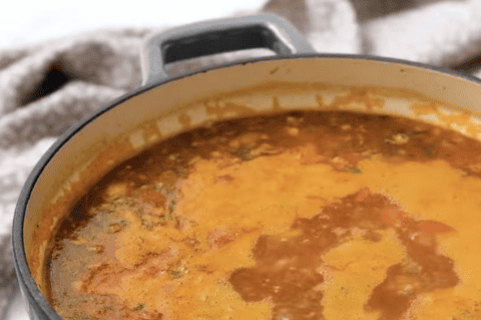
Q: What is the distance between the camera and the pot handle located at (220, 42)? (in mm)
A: 622
